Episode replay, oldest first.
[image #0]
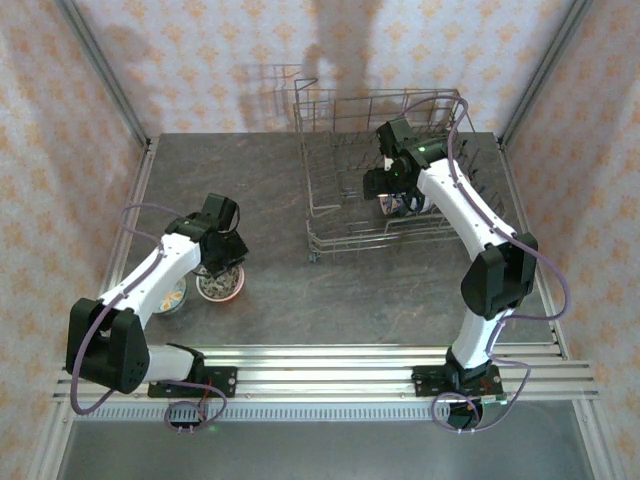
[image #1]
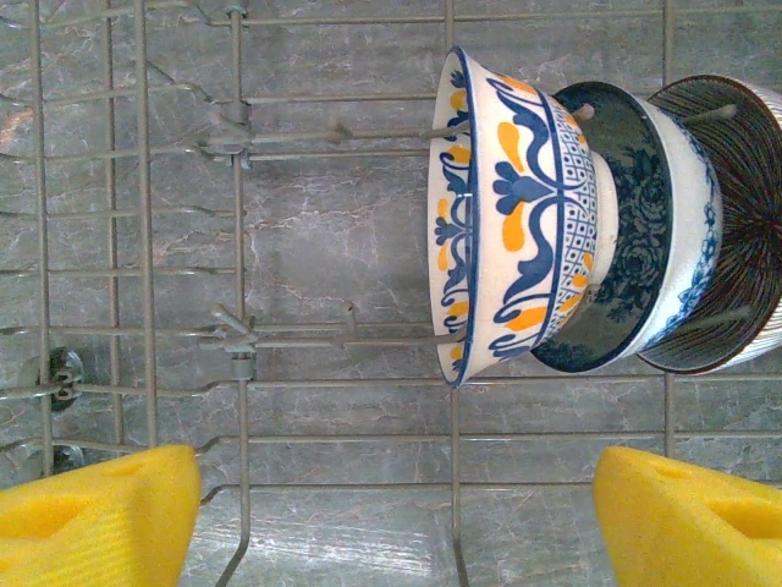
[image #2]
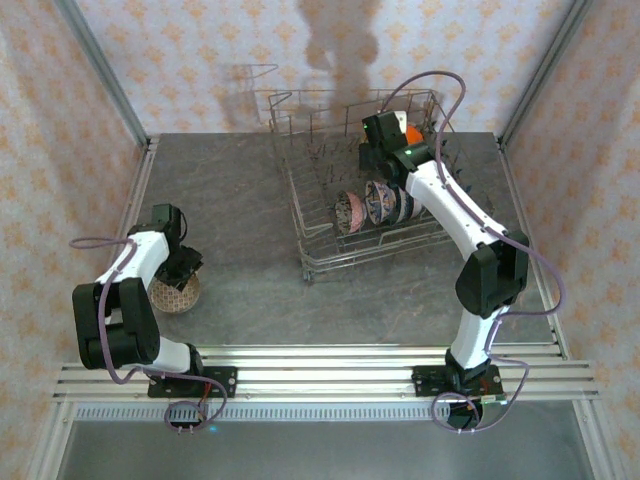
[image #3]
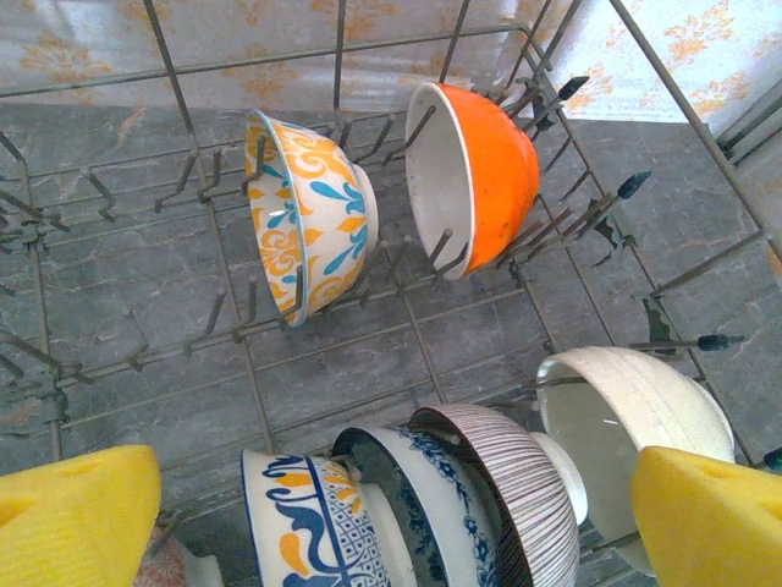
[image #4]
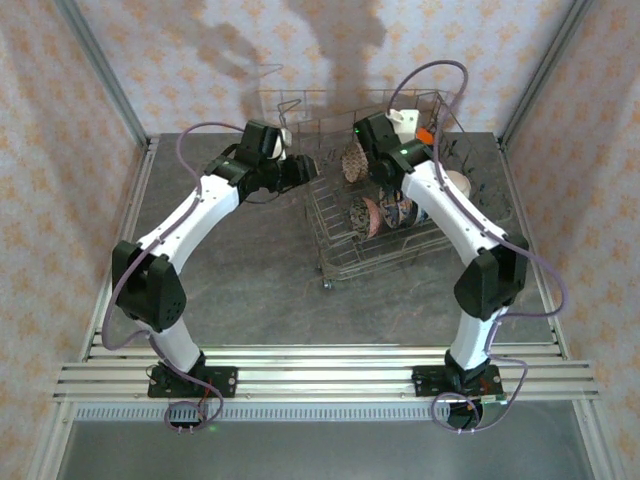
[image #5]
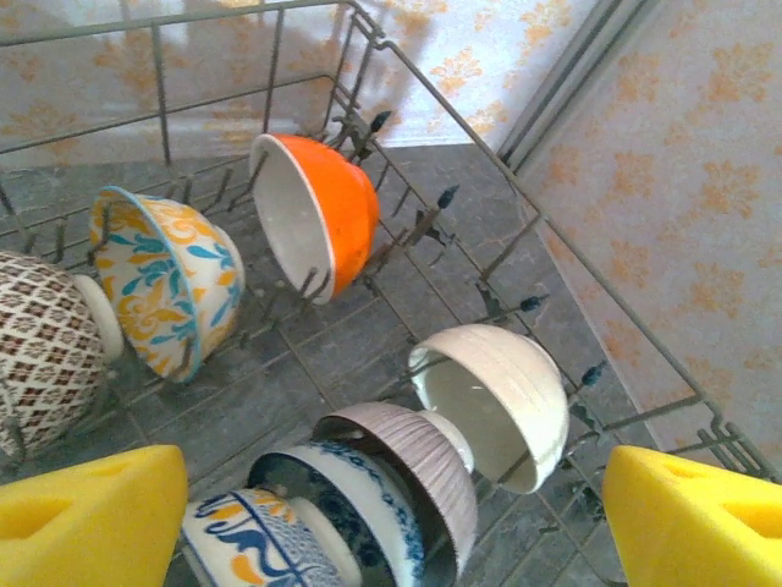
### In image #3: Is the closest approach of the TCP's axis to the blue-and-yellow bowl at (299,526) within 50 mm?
no

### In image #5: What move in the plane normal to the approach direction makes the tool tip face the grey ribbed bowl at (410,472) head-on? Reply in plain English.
To center the grey ribbed bowl at (410,472) on the tool axis, the gripper moves 6 mm to the right and 109 mm down.

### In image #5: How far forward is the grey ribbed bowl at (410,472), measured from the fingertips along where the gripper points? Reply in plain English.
The gripper's remaining advance to be level with the grey ribbed bowl at (410,472) is 101 mm.

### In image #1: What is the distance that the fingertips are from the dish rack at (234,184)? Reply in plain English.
The dish rack at (234,184) lies roughly 224 mm from the fingertips.

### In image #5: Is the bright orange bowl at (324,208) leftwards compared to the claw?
yes

